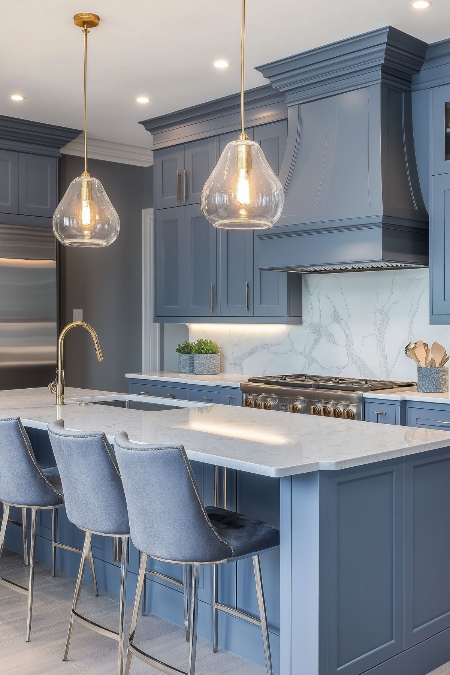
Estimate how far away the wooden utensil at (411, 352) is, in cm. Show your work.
Opposite edges: (415, 341), (417, 365)
Real span ≈ 14.0 cm
Apparent span = sqrt((417 - 415)^2 + (365 - 341)^2) = 24 px
Focal length ≈ 690 px
Depth = focal length * real span / apparent span = 690 * 14.0 / 24 = 402.5 cm
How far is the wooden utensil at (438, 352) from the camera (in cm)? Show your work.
Opposite edges: (436, 341), (440, 366)
Real span ≈ 14.3 cm
Apparent span = sqrt((440 - 436)^2 + (366 - 341)^2) = 25 px
Depth = focal length * real span / apparent span = 690 * 14.3 / 25 = 394.7 cm
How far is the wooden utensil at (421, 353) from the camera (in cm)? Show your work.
Opposite edges: (421, 340), (421, 366)
Real span ≈ 15.3 cm
Apparent span = 366 - 340 = 26 px
Depth = focal length * real span / apparent span = 690 * 15.3 / 26 = 406.0 cm
